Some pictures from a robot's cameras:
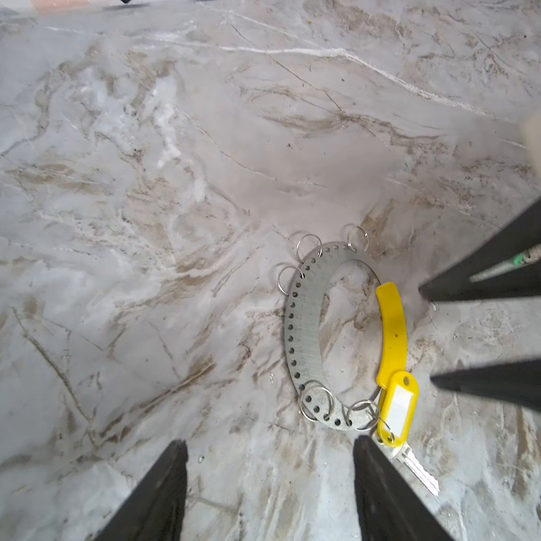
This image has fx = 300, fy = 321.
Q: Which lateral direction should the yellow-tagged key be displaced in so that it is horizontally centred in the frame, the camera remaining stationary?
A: left
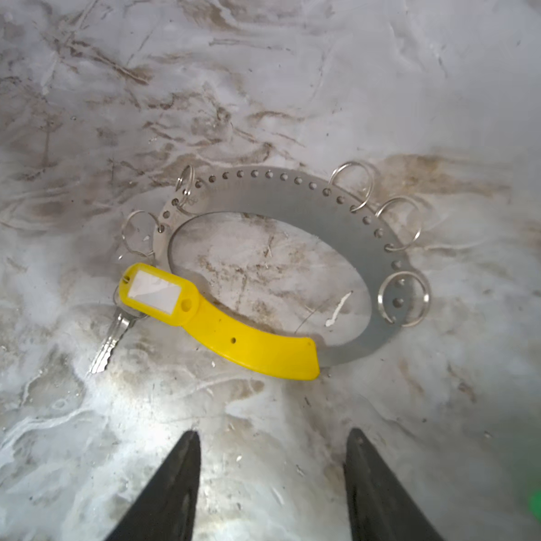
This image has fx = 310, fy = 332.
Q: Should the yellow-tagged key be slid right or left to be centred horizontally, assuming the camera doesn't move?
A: right
